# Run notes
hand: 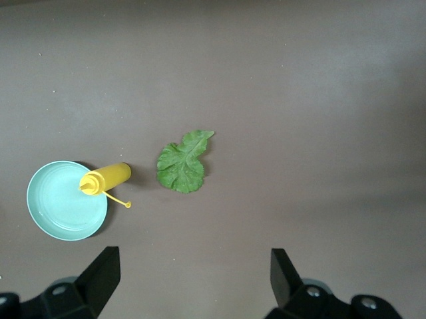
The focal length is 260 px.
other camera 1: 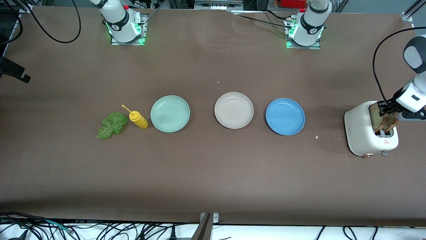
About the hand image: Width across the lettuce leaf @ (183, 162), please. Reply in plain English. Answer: Roughly 10.0 cm.
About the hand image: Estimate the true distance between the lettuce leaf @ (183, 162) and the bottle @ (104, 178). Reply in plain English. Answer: It's about 17.6 cm.
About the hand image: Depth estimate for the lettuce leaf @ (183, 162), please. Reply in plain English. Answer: Depth: 59.6 cm.
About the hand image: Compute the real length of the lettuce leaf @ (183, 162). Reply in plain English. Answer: 14.1 cm end to end.
